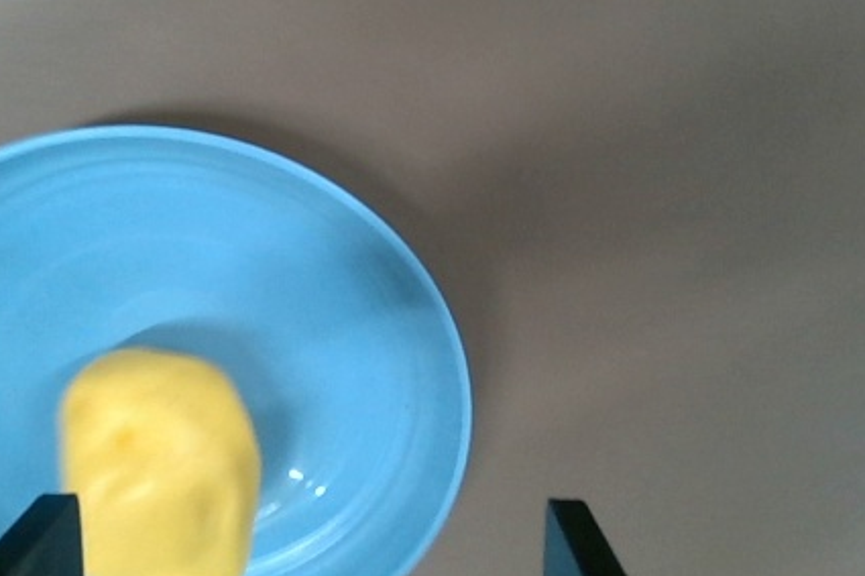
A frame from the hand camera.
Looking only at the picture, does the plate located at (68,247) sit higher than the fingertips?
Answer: yes
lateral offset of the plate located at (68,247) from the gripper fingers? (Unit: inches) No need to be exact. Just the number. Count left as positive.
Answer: 3
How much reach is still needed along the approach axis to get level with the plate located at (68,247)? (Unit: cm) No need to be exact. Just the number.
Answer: 8
